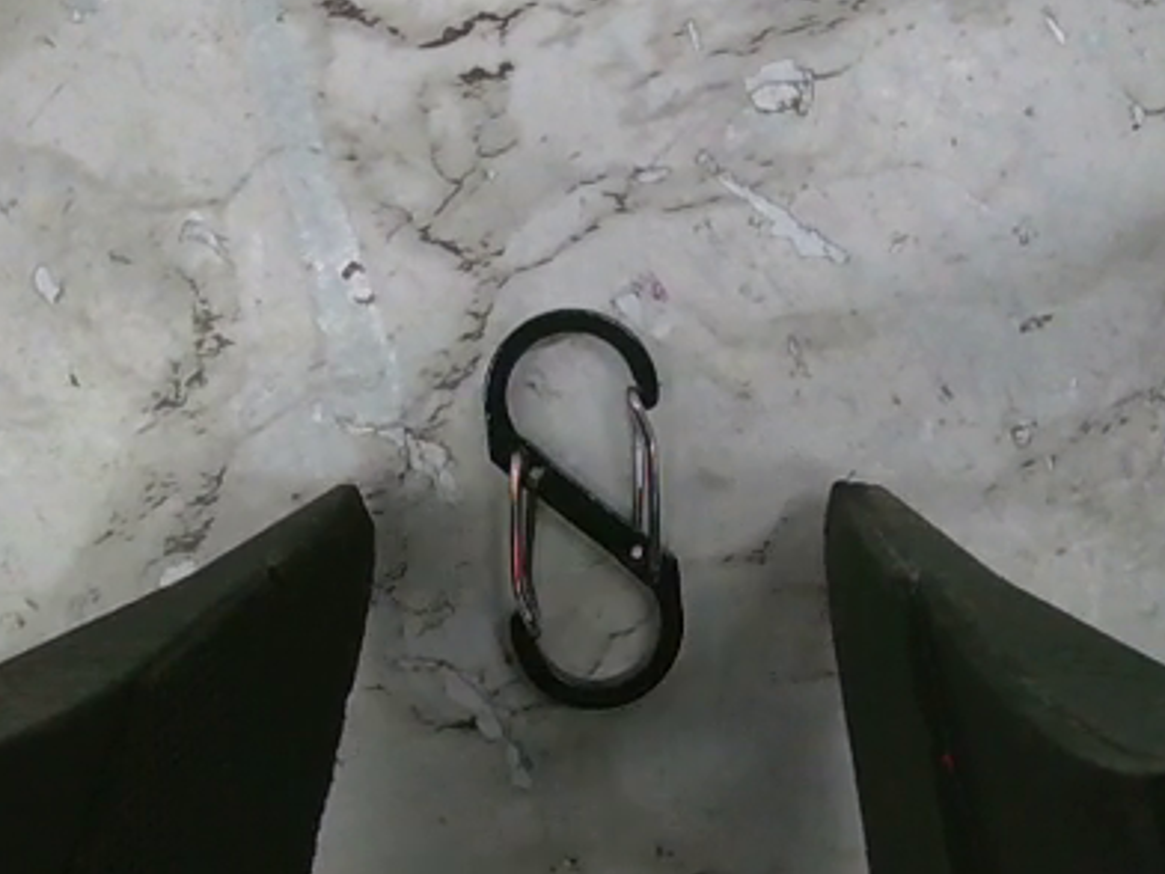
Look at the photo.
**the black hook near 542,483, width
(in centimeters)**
~1.9 cm.

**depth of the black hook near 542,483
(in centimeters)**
~15.2 cm.

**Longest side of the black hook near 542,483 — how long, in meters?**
~0.052 m.

